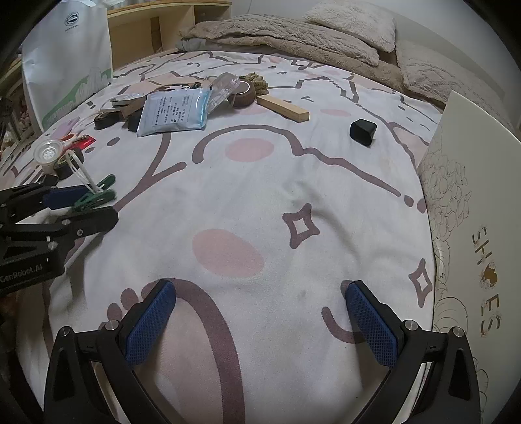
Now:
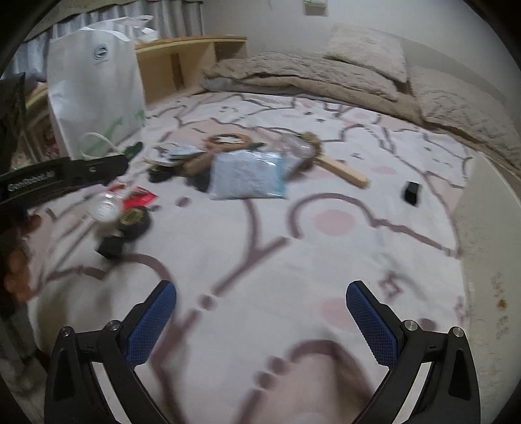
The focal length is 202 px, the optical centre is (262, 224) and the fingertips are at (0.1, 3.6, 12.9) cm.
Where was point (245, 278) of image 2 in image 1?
[129, 202]
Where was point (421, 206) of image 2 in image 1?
[376, 148]
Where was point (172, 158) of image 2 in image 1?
[115, 105]
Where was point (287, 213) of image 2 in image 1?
[199, 141]
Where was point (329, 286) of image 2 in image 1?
[211, 213]
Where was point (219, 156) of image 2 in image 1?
[152, 96]
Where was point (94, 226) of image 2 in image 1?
[42, 172]
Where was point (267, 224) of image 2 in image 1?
[175, 153]
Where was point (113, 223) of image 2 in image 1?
[52, 164]
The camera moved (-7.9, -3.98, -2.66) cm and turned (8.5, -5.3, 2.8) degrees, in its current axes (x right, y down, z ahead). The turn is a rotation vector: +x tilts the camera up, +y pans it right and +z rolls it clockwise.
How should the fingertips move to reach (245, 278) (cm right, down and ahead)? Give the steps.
Same point in image 1: (129, 202)
Lens distortion: too large to triangulate
Depth by eye ≈ 17.4 cm
Right of the camera = (x - centre x) · depth / focal length = (245 - 262) · 17.4 / 202 = -1.5 cm
Down from the camera = (y - centre y) · depth / focal length = (278 - 224) · 17.4 / 202 = 4.7 cm
From the fingertips = (right, down, depth) - fingertips = (-1.5, 4.7, 17.4) - (0.1, 3.6, 12.9) = (-1.6, 1.1, 4.5) cm
Is that point where the fingertips would close? no
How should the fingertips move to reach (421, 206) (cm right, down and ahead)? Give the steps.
Same point in image 1: (376, 148)
Lens distortion: too large to triangulate
Depth by eye ≈ 21.9 cm
Right of the camera ≈ 22.6 cm
Down from the camera ≈ -2.6 cm
From the fingertips = (right, down, depth) - fingertips = (22.6, -2.6, 21.9) - (0.1, 3.6, 12.9) = (22.5, -6.2, 9.0) cm
Is that point where the fingertips would close? no
